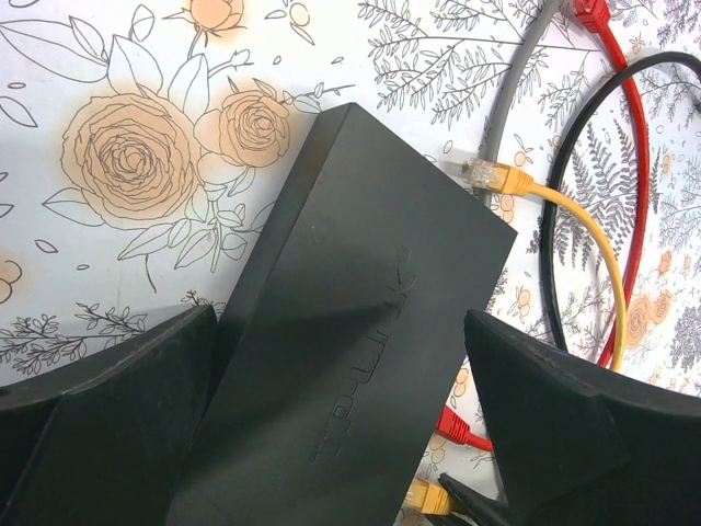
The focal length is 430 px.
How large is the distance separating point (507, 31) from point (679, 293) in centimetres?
30.2

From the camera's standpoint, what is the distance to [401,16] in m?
0.174

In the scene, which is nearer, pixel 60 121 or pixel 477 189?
pixel 60 121

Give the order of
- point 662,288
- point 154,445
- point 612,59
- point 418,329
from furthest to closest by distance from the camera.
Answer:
point 662,288 > point 612,59 > point 418,329 > point 154,445

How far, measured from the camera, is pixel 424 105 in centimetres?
18.7

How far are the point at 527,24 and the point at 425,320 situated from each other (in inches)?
6.31

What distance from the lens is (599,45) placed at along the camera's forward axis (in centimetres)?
24.8

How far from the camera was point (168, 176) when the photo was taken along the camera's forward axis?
0.452ft

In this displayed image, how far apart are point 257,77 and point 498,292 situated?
0.166m

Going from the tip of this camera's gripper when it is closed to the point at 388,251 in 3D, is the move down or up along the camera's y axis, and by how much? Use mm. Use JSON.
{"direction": "up", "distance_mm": 24}

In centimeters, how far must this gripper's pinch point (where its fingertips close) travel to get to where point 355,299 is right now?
1.0

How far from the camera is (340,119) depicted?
14.3cm

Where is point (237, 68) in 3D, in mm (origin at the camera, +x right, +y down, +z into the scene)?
(-35, -67, 143)

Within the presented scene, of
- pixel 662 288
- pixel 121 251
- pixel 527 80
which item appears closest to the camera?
pixel 121 251

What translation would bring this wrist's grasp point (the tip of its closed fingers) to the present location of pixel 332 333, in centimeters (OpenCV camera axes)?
(-0.2, 0.5, 0.2)

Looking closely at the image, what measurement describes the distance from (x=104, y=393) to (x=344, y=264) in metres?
0.085

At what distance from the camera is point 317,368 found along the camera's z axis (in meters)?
0.150

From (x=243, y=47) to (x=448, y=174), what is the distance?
106 millimetres

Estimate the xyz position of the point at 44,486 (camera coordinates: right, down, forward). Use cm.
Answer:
(-4.7, 3.4, 6.7)

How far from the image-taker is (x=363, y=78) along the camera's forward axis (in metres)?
0.169

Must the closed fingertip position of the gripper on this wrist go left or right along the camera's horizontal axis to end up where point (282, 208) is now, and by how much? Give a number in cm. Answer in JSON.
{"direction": "left", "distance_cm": 2.0}

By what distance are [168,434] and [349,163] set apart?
9.7cm

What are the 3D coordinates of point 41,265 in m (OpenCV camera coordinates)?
(-0.088, 0.000, 0.124)

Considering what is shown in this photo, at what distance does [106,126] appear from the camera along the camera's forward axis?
12.6cm

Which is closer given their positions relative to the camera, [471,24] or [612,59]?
[471,24]

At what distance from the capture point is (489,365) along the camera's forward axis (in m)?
0.126

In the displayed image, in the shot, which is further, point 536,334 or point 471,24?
point 536,334
